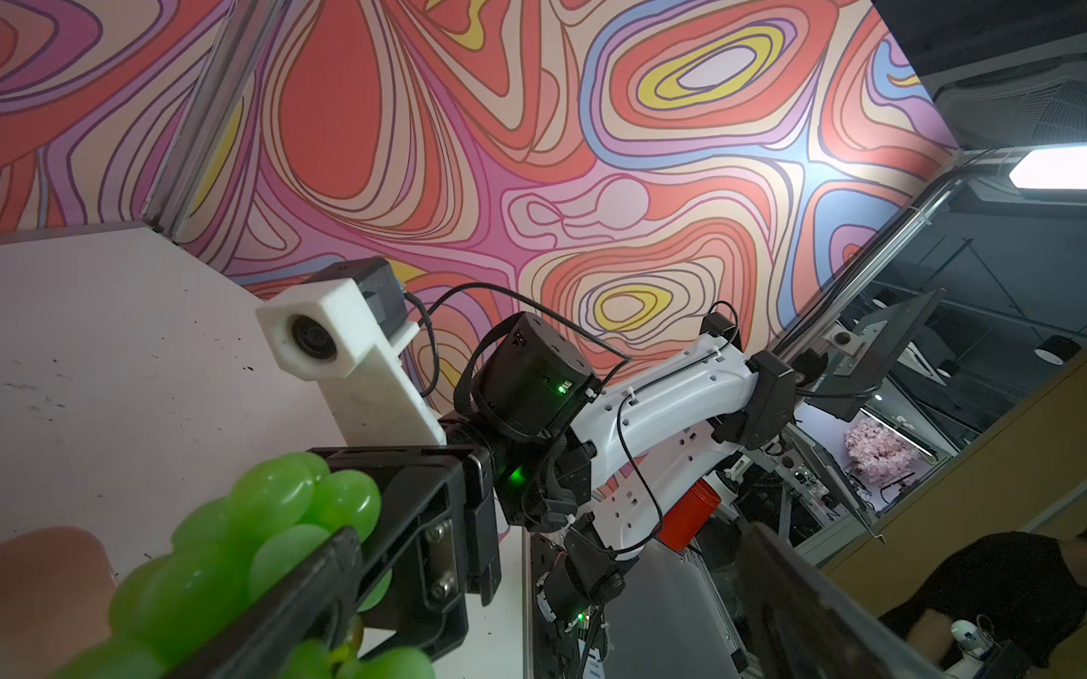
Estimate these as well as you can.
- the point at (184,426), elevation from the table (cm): 0.0
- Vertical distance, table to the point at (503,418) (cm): 28.5
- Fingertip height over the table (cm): 33.3
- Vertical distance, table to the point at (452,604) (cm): 26.3
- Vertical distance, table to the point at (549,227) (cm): 37.0
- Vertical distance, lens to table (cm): 39.4
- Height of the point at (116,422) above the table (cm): 0.0
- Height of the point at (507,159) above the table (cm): 40.7
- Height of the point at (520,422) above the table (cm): 28.9
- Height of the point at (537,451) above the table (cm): 26.8
